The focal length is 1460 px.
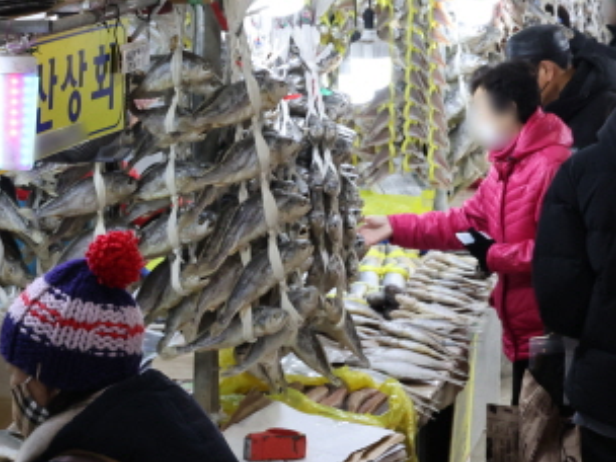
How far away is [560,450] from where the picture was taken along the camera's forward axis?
16.8 ft

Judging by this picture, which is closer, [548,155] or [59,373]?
[59,373]

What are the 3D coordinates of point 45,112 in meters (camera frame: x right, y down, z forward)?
(-0.65, -0.29, 3.57)

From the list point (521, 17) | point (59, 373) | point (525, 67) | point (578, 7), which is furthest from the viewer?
point (578, 7)

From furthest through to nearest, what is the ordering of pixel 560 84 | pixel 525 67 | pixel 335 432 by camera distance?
1. pixel 560 84
2. pixel 525 67
3. pixel 335 432

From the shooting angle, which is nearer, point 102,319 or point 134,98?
point 102,319

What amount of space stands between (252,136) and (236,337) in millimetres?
609

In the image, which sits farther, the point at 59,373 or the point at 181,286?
the point at 181,286

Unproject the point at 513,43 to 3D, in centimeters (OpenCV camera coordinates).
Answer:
(103, -94, 746)

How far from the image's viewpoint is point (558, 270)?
4.58 meters

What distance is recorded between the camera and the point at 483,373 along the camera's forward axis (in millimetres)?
7126

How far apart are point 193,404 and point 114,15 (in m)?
1.36

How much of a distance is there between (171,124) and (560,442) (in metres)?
1.90

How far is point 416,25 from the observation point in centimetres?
822

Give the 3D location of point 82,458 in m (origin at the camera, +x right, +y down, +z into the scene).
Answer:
(-0.39, 0.40, 2.52)

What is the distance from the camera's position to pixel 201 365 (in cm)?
470

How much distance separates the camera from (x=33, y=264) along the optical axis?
14.4ft

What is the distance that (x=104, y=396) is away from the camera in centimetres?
256

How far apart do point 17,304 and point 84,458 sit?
1.03 feet

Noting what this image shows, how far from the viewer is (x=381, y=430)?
496 centimetres

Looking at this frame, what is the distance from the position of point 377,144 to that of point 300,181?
11.8ft

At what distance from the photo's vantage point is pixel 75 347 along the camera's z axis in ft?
8.42

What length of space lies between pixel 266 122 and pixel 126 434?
2165 millimetres
